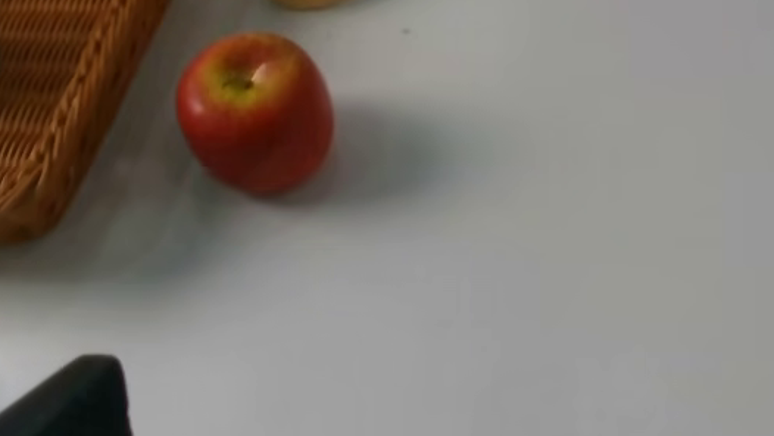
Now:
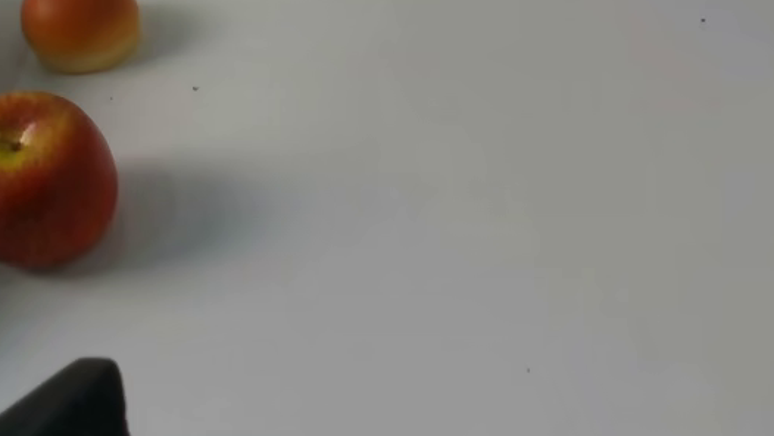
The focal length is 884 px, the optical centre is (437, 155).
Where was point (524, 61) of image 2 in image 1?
[744, 23]
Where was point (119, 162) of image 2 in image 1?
[336, 103]
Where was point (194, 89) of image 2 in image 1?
[405, 33]
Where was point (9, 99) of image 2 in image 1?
[245, 38]
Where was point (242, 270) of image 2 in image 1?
[441, 215]
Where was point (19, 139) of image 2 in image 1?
[251, 77]
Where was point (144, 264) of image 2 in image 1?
[353, 200]
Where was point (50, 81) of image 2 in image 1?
[276, 16]
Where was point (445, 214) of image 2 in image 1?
[645, 180]
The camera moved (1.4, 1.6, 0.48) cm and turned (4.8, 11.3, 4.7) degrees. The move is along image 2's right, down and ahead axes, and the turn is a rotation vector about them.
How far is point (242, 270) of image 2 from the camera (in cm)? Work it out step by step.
Match in image 1: (441, 215)
Lens distortion: small
Without the rotation = (441, 215) rotated by (-4.8, -11.3, -4.7) degrees = (272, 299)
Disparity in x = 272 - 242 = 30 px
Pixels from centre = 272 - 437 = -165 px
Depth = (focal length · move right - pixels from centre · move ahead) / disparity = (884 · 1.4 - (-165) · 0.48) / 30 = (1237.6 - (-79.2)) / 30 = 1316.8 / 30 = 43.9 cm
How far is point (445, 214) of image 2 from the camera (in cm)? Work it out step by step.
Match in image 1: (645, 180)
Lens distortion: small
Without the rotation = (645, 180) rotated by (-4.8, -11.3, -4.7) degrees = (472, 243)
Disparity in y = 243 - 214 = 29 px
Pixels from centre = 243 - 155 = 88 px
Depth = (focal length · move down - pixels from centre · move ahead) / disparity = (884 · 1.6 - 88 · 0.48) / 29 = (1414.4 - 42.24) / 29 = 1372.16 / 29 = 47.3 cm
